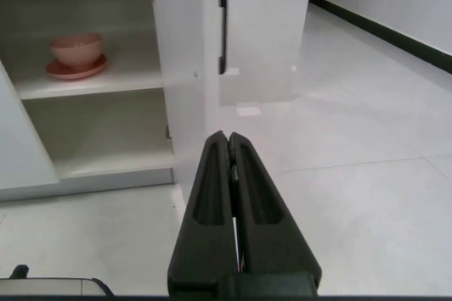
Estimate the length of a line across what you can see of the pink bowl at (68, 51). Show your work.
Physical span: about 12.6 cm
Endpoints: (51, 51), (100, 51)
Span in pixels = 100 - 51 = 49 px
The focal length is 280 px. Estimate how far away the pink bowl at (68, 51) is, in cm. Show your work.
Depth = focal length * physical span / span in pixels = 280 * 12.6 / 49 = 72.0 cm
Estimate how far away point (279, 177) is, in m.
1.017
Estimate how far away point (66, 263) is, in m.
0.783
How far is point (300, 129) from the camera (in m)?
1.244
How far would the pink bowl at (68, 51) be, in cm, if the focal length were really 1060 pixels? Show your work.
Depth = focal length * physical span / span in pixels = 1060 * 12.6 / 49 = 272.6 cm
